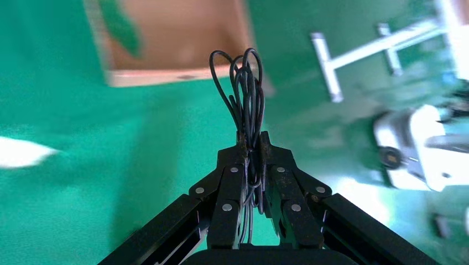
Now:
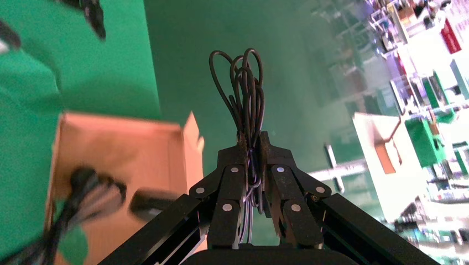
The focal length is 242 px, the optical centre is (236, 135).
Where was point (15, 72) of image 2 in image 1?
out of view
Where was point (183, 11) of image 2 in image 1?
out of view
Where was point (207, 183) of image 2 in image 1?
on the gripper
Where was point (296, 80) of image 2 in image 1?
out of view
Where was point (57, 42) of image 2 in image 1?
out of view
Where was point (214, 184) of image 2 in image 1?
on the gripper
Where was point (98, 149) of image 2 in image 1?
out of view
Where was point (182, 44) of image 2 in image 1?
out of view
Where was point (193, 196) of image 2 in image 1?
on the gripper
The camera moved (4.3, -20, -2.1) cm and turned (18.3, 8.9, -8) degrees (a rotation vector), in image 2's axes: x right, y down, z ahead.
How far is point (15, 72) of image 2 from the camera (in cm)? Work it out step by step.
Same point in image 1: out of view, so can't triangulate
Estimated depth ≈ 32.6 cm
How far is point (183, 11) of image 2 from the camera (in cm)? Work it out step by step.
Same point in image 1: out of view, so can't triangulate
Estimated depth ≈ 147.3 cm
